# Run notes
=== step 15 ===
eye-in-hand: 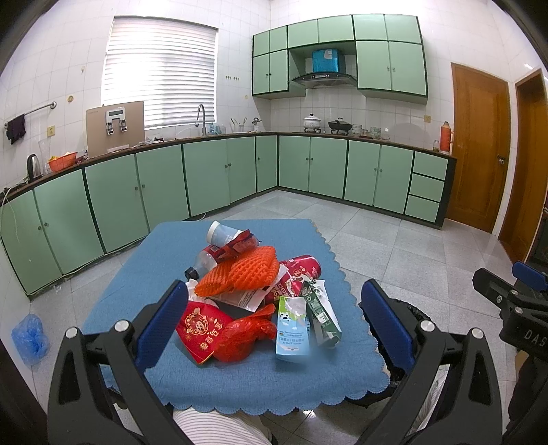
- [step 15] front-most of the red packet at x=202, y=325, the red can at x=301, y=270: the red packet
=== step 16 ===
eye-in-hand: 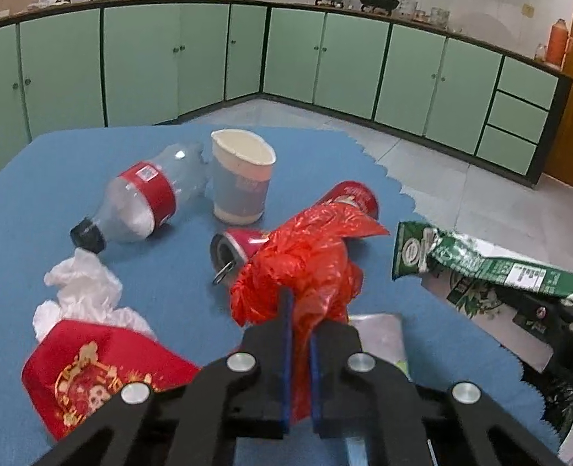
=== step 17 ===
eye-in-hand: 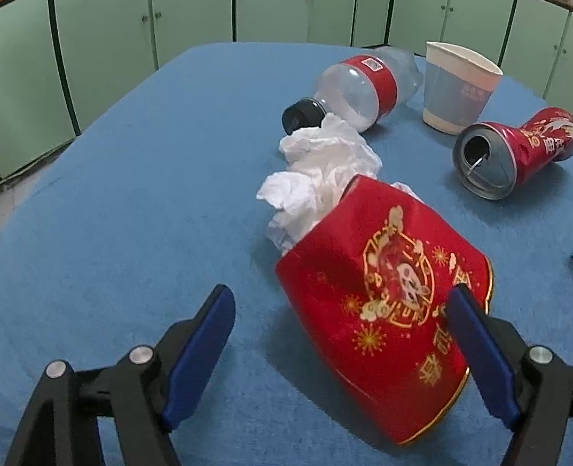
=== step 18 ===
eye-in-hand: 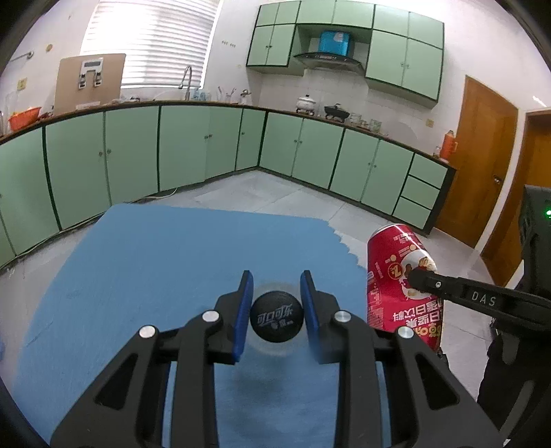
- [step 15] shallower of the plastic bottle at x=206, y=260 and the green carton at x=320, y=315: the green carton
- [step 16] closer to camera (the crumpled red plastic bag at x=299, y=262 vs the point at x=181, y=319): the crumpled red plastic bag at x=299, y=262
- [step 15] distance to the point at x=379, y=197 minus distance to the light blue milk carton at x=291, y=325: 69.1 inches
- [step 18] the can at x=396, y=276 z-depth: 7.2 inches
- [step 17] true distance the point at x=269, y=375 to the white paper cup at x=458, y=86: 10.0 inches
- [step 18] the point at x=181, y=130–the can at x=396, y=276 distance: 66.1 inches
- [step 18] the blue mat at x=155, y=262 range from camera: 11.7 inches
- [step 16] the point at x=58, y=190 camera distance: 13.3 inches
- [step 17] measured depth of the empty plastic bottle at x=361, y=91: 8.8 inches
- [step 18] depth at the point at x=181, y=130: 54.7 inches
